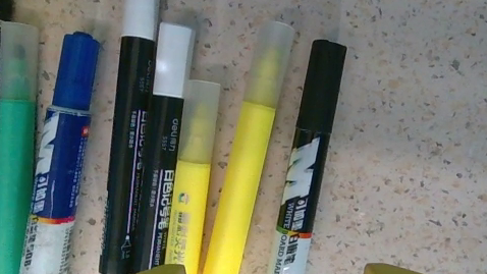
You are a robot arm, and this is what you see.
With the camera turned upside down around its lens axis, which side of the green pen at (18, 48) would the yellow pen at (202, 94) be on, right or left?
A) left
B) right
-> A
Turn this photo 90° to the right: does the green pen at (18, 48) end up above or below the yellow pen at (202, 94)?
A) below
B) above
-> B
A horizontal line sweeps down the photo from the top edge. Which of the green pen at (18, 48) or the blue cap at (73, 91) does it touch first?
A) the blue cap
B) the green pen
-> B
